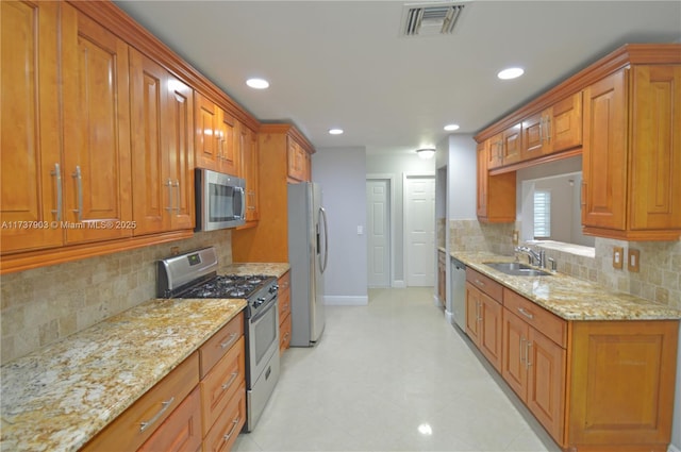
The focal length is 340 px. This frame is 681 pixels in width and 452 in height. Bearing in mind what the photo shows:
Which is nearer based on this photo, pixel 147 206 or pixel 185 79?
pixel 147 206

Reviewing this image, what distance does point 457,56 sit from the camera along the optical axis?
2104 millimetres

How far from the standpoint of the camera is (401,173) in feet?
20.4

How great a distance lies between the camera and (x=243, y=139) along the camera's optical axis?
3273 mm

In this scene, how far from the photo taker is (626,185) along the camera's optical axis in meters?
1.96

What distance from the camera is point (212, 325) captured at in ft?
5.76

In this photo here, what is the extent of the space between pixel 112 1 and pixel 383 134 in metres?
3.18

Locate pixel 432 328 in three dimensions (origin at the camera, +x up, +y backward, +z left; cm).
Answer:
(-128, -427, -116)

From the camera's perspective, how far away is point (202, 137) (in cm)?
239

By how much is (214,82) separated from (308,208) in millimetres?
1520

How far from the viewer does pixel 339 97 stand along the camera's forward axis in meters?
2.85

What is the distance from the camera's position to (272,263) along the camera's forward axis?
3.66m

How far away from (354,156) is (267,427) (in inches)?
148

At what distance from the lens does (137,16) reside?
1677 millimetres

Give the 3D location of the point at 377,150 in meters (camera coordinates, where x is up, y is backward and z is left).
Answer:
(1.24, -5.57, -0.60)

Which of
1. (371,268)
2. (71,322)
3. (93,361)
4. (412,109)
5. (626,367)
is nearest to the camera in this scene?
(93,361)

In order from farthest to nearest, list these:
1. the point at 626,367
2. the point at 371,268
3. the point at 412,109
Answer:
the point at 371,268 > the point at 412,109 > the point at 626,367

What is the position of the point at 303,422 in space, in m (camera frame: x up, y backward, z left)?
(-1.40, -2.43, 0.26)

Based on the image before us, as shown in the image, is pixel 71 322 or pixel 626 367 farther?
pixel 626 367

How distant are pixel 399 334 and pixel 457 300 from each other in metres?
0.80

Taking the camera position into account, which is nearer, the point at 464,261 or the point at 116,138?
the point at 116,138

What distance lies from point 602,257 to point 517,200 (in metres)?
1.50

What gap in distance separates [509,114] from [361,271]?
9.70 ft
